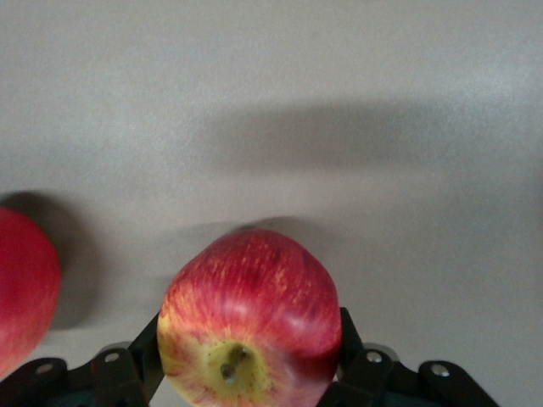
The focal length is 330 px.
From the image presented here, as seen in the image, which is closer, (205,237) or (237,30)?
(237,30)

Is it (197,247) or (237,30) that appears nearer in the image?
(237,30)

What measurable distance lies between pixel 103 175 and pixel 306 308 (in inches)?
4.77

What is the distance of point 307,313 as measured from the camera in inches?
4.48

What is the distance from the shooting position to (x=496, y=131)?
0.159m

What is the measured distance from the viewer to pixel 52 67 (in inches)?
6.08

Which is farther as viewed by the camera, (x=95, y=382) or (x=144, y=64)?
(x=144, y=64)

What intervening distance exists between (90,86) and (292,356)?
0.151m

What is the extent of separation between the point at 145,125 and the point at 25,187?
71 millimetres

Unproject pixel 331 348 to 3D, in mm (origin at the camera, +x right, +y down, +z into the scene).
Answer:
(20, 51, 118)

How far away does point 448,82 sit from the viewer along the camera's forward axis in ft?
0.506

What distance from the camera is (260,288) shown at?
0.113 meters

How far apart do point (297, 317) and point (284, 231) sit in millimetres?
63

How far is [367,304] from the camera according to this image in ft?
0.587

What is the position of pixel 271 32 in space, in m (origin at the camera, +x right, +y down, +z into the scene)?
(-0.001, -0.080, 0.150)

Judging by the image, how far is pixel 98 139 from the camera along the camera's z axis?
0.530ft

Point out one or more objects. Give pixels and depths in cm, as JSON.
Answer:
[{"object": "apple", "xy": [250, 319], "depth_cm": 10.9}]

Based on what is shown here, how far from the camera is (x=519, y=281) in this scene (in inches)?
6.89
